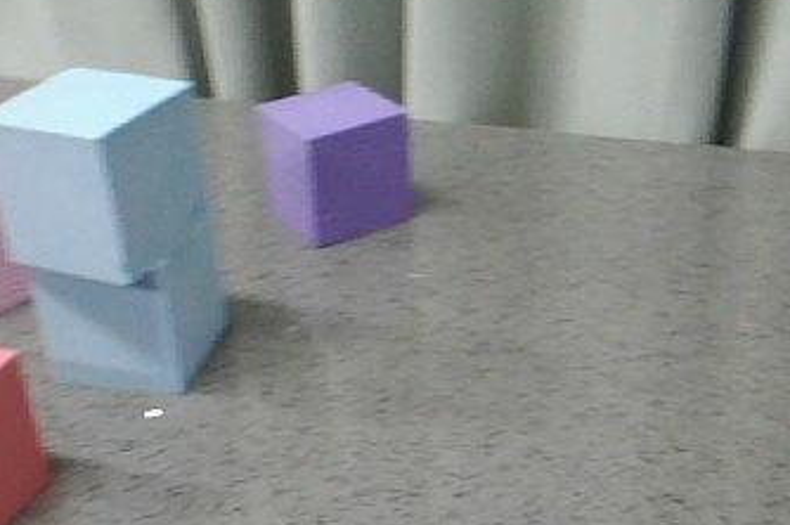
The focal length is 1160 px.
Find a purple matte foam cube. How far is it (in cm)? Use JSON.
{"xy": [337, 143], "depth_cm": 58.4}
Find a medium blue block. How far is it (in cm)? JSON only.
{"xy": [95, 154], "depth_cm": 42.6}
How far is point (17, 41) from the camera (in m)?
0.854
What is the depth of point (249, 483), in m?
0.449
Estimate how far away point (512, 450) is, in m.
0.457
